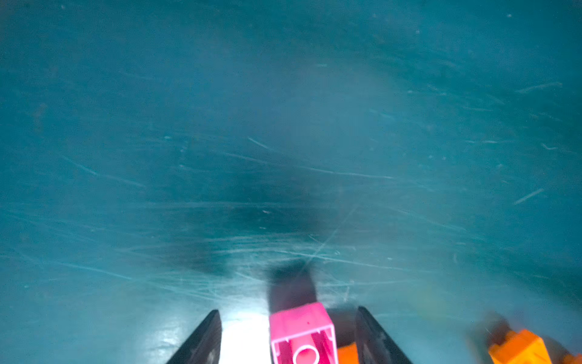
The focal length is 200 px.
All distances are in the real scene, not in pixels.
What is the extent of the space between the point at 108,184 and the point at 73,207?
0.064 feet

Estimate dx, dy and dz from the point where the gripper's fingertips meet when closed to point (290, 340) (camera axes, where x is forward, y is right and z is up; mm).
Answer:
(11, 3, -17)

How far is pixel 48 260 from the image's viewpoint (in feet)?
0.334

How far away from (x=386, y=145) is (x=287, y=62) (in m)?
0.070

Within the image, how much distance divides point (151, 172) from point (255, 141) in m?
0.054

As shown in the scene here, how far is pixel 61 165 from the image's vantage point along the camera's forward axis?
0.320 ft

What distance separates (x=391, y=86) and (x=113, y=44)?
14.1cm

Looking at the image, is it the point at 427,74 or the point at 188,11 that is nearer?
the point at 188,11

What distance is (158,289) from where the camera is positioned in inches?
4.37

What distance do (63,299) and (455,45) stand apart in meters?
0.249

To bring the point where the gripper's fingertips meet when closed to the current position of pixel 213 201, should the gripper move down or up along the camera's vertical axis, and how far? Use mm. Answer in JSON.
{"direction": "up", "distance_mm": 49}

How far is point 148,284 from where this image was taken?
11.0 cm

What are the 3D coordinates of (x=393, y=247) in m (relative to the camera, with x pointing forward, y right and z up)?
(0.128, 0.067, -0.028)

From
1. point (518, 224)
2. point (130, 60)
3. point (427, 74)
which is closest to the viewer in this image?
point (130, 60)

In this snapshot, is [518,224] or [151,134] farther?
[518,224]

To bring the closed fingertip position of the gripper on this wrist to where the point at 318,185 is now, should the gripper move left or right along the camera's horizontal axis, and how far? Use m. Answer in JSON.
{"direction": "right", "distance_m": 0.019}

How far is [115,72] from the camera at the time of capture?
0.315 ft

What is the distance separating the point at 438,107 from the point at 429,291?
0.358 feet

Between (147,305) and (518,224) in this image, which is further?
(518,224)

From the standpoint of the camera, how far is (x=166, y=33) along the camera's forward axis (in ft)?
0.318

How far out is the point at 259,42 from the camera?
0.103 meters

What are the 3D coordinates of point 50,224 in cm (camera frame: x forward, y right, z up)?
(10.0, -11.6, -1.1)

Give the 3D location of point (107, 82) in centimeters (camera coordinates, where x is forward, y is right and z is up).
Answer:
(9.6, -8.4, 5.1)

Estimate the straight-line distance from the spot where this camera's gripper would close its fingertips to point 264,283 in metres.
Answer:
0.028

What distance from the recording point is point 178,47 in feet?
0.323

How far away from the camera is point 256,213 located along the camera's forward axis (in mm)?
113

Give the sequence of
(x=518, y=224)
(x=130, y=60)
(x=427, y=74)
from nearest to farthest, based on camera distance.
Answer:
(x=130, y=60) < (x=427, y=74) < (x=518, y=224)
